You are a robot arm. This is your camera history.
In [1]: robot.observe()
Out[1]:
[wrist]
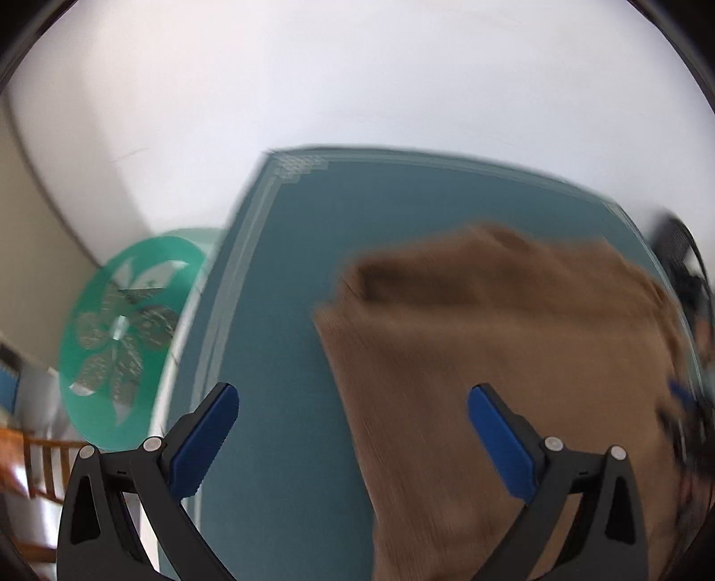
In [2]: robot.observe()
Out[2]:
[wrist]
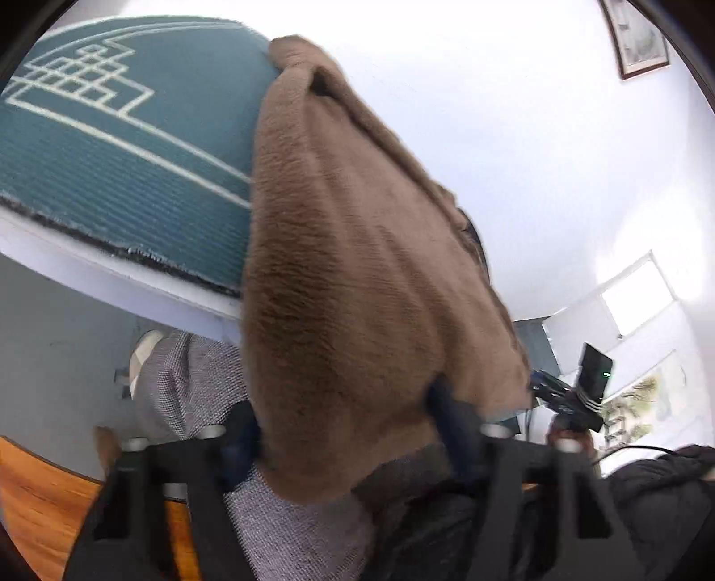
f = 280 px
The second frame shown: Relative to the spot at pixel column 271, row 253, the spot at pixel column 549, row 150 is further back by 692 millimetres.
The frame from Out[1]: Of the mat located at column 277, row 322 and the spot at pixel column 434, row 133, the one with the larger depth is the spot at pixel column 434, row 133.
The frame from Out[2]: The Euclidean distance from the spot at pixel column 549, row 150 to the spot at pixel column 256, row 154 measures 1200 millimetres.
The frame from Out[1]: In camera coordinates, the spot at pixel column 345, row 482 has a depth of 147 millimetres.
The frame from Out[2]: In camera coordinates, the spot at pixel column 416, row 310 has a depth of 96 millimetres.
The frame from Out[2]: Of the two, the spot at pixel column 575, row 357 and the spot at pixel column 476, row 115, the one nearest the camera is the spot at pixel column 476, row 115.
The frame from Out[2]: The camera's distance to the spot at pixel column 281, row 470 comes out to 72 millimetres.
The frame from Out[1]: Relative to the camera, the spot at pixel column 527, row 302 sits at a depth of 206 millimetres.
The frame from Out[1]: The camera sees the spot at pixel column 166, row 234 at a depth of 504 millimetres.
